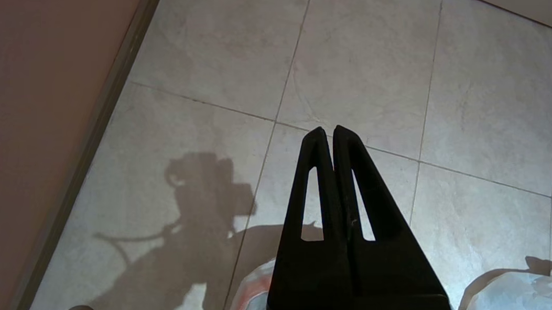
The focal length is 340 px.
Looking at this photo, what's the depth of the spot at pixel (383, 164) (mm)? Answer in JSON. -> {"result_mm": 693}
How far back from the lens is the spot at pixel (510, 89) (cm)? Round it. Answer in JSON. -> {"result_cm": 75}
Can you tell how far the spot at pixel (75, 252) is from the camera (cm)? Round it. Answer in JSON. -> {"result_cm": 62}
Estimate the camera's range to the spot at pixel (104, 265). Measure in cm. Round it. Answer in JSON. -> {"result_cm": 62}
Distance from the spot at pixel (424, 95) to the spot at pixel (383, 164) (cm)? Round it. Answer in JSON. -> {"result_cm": 19}
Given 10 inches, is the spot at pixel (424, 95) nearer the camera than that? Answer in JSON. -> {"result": false}
